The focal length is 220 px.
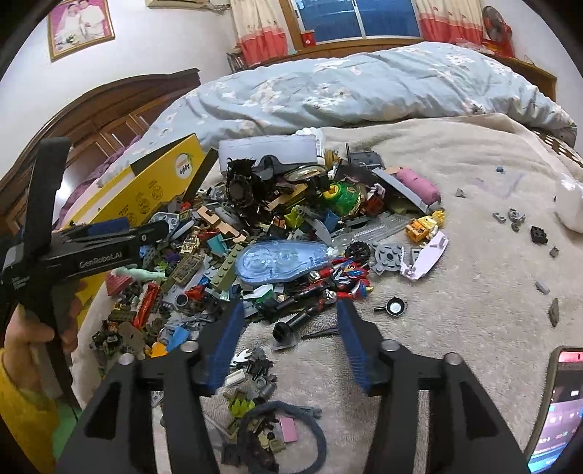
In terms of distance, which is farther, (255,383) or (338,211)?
(338,211)

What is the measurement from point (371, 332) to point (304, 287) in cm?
8.5

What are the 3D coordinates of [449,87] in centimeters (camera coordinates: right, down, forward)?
(37.1, -37.0, 32.4)

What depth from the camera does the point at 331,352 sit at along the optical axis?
12.8 centimetres

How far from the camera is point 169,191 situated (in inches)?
15.15

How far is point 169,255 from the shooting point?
23.4cm

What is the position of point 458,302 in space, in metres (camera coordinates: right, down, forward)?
(0.115, 0.039, 0.119)

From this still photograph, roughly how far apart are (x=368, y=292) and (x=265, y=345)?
7.8 cm

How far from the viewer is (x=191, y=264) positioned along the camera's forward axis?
20.3 centimetres

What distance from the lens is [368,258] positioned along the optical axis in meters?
0.166

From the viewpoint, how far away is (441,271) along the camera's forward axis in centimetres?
13.9

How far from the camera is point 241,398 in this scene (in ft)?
0.379

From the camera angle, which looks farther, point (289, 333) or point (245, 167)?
point (245, 167)

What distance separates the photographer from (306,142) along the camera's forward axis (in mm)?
242

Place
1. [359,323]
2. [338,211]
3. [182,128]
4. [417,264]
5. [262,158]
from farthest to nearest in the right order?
[182,128], [262,158], [338,211], [417,264], [359,323]

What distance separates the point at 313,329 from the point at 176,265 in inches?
6.43

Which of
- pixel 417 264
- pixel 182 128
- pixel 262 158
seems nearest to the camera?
pixel 417 264

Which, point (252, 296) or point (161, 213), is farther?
point (161, 213)

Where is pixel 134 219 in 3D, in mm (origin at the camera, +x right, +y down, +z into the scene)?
(-267, -44, 311)

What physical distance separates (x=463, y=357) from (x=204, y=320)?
190 millimetres

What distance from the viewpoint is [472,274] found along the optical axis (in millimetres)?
128

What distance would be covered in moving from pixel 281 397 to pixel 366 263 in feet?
0.364

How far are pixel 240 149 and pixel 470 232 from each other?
0.827ft
